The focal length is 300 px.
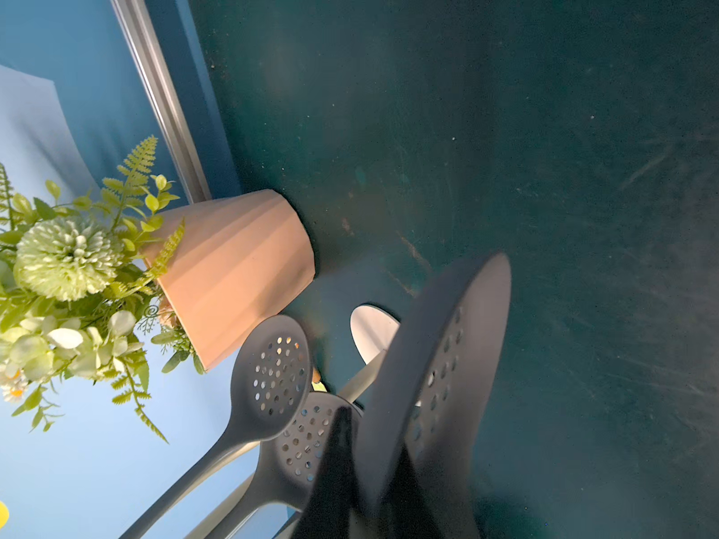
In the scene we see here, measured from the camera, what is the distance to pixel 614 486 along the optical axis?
24.0 cm

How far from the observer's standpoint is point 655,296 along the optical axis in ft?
0.545

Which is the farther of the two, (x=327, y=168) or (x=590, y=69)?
(x=327, y=168)

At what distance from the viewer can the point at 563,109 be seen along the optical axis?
156 millimetres

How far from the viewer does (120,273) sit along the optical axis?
27.6 centimetres

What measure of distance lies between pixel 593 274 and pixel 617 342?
0.142 ft

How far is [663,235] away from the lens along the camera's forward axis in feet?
0.499

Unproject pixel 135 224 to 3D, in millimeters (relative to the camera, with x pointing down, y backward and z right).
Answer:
(-42, -291, -222)

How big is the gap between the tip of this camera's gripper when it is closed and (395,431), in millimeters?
25

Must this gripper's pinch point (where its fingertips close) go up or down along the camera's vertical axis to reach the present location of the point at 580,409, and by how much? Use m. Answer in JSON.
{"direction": "down", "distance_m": 0.049}

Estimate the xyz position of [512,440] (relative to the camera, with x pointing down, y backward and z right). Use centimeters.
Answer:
(15.0, -30.0, 14.5)

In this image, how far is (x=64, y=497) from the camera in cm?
54.6

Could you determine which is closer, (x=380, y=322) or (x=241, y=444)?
(x=241, y=444)

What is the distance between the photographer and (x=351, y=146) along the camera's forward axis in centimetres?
28.0

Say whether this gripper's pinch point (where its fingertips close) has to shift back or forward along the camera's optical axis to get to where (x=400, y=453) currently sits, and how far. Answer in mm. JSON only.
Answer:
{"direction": "back", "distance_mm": 23}

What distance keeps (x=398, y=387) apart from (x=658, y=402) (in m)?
0.206

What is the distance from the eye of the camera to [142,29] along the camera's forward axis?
0.339 meters

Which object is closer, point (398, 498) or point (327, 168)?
point (398, 498)

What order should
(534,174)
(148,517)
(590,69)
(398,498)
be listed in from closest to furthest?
(398,498)
(590,69)
(534,174)
(148,517)

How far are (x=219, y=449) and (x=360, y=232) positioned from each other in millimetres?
231

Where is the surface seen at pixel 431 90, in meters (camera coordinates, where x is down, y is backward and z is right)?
(-0.114, -0.201, 0.049)

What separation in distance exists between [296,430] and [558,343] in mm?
237

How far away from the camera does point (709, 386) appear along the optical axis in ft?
0.552

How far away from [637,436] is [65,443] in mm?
765

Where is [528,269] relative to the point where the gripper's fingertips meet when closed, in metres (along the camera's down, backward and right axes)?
(-0.046, -0.113, 0.113)

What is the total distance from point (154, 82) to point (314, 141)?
0.761 feet

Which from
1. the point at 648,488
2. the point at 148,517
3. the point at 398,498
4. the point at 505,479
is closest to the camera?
the point at 398,498
